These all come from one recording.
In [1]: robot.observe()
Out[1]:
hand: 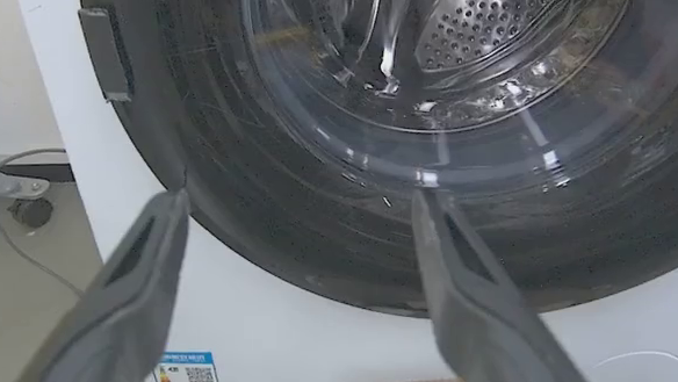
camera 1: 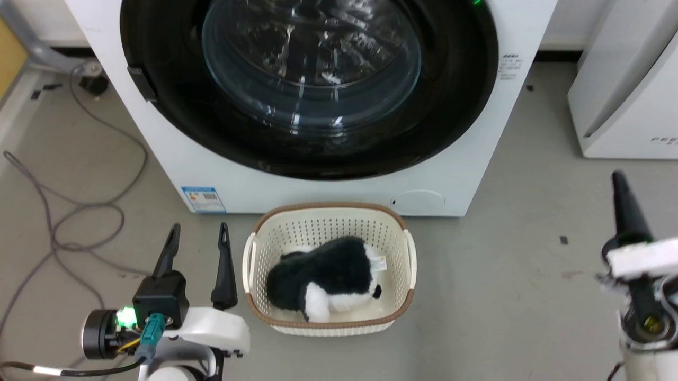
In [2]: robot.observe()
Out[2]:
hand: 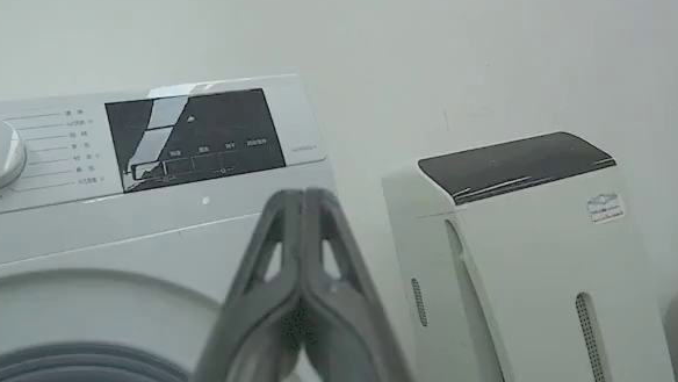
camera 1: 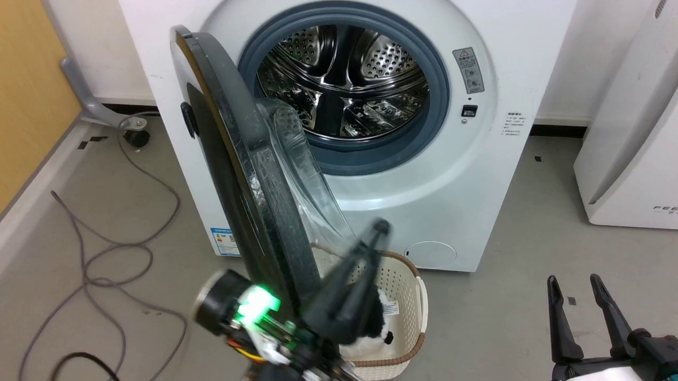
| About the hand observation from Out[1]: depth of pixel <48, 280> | 34.5 in. |
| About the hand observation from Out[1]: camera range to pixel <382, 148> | 17.9 in. |
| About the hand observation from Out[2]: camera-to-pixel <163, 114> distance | 20.0 in. |
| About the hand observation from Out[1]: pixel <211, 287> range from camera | 19.9 in. |
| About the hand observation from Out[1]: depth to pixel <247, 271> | 19.5 in. |
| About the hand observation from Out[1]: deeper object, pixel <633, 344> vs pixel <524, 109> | Pixel <633, 344>. |
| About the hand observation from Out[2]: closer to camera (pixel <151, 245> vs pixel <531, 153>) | Pixel <151, 245>. |
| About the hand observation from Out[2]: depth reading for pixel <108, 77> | 39.5 in. |
